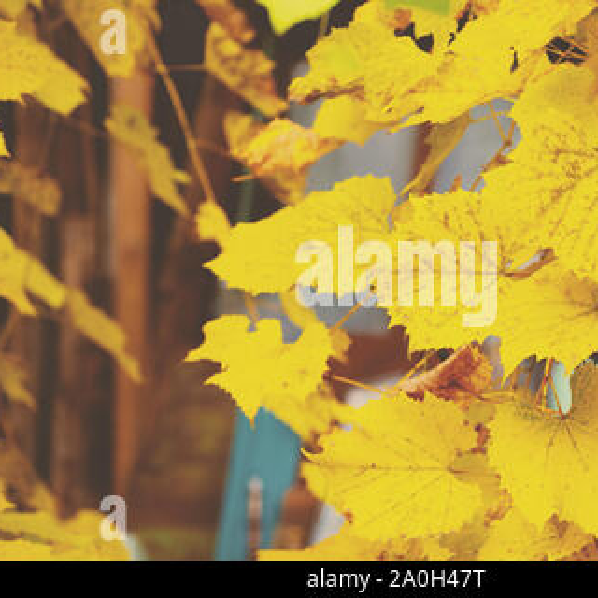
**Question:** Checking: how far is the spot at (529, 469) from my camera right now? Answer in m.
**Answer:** Depth: 0.949 meters.

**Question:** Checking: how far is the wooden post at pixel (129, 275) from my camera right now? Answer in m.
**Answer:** Depth: 2.487 meters.

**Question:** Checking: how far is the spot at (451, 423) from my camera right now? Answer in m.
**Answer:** Depth: 1.038 meters.

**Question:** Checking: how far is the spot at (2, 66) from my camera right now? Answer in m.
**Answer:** Depth: 1.095 meters.

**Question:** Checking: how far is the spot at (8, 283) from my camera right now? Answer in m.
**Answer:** Depth: 1.340 meters.

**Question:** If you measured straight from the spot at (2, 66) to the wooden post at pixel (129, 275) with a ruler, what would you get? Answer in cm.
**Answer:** 141.6 centimeters or so.

